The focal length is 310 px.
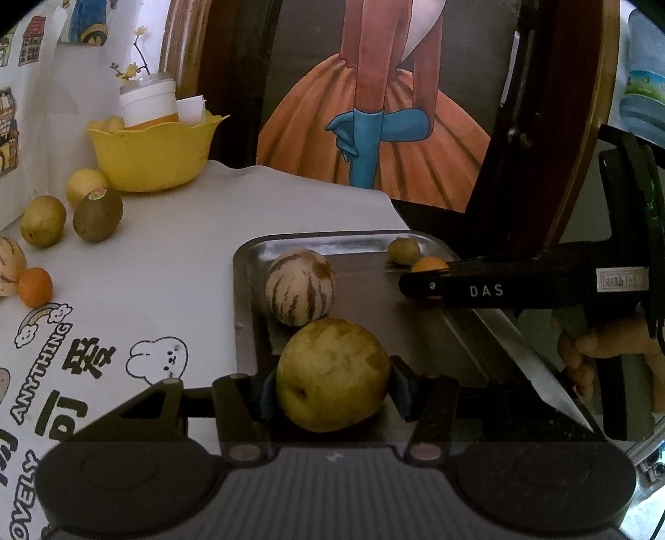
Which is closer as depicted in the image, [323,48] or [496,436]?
[496,436]

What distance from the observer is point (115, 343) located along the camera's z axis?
0.158 m

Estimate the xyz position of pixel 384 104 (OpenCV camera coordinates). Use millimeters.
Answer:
(115, -439, 638)

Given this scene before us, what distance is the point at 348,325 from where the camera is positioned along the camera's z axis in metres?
0.134

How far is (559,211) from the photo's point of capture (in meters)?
0.599

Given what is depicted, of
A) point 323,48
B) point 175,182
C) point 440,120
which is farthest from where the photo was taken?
point 440,120

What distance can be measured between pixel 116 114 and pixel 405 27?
642 mm

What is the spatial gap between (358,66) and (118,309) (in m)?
0.692

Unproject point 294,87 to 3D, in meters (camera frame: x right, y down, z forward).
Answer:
(-0.095, -0.462, 0.597)

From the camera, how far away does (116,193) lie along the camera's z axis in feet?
0.813

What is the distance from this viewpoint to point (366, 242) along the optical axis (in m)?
0.298

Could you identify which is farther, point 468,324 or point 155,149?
point 155,149

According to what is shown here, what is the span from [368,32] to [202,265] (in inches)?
26.05

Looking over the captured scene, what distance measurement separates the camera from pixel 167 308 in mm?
196

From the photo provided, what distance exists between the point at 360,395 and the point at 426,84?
29.91 inches

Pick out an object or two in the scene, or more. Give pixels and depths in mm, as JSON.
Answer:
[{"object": "lemon", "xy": [85, 185], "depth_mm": 264}, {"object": "white-lidded jar", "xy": [147, 101], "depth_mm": 284}, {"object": "yellow-green pear", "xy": [332, 376], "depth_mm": 115}, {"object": "metal tray", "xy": [249, 266], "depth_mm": 245}]

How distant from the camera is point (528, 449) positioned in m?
0.052

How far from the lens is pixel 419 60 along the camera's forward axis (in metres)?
0.571
